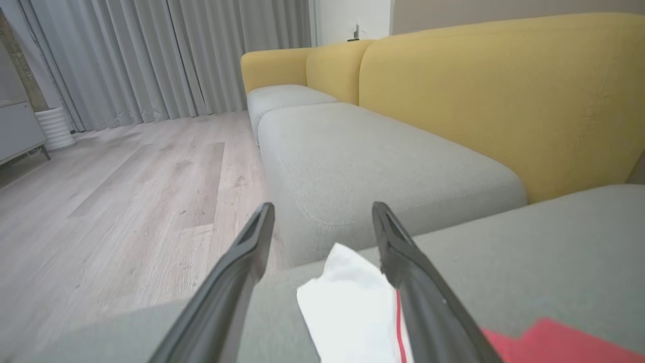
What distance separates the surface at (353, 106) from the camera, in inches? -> approx. 50.7 in
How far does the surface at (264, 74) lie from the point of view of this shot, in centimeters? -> approx. 238.9 cm
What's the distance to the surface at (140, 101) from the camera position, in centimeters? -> approx. 282.6 cm
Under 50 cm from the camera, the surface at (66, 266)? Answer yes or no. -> no
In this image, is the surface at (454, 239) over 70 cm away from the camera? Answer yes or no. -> no
